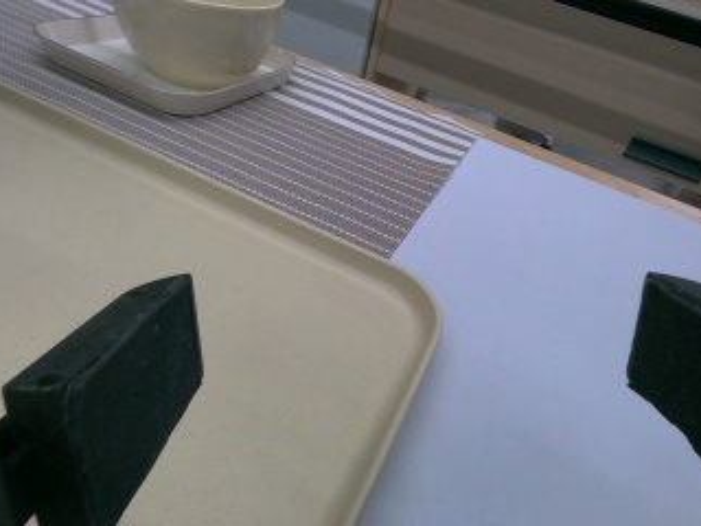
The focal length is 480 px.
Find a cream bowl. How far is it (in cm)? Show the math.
Position in the image: (198, 40)
Endpoints: (130, 44), (270, 44)
Size in the image = 270 - 130 = 140 px
Physical size ≈ 9.5 cm
Distance = focal length * physical size / size in the image = 480 * 9.5 / 140 = 32.6 cm
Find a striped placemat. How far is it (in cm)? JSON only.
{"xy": [327, 150], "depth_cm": 32.8}
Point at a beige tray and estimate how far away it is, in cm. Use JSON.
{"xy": [55, 215], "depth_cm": 21.3}
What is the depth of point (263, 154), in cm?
30.3
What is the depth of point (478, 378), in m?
0.198
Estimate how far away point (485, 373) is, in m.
0.201
